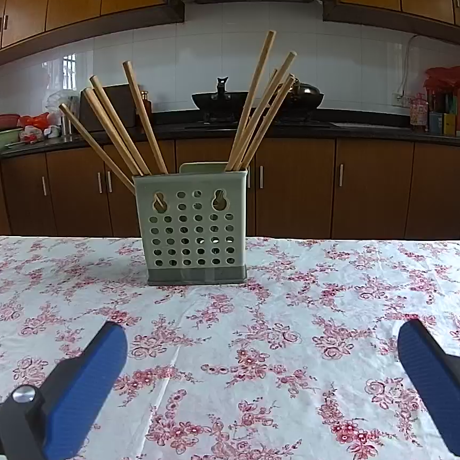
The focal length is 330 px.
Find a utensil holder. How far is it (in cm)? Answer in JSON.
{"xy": [191, 214], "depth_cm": 37.5}
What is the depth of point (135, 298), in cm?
37.2
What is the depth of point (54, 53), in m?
1.76
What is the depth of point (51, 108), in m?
1.82
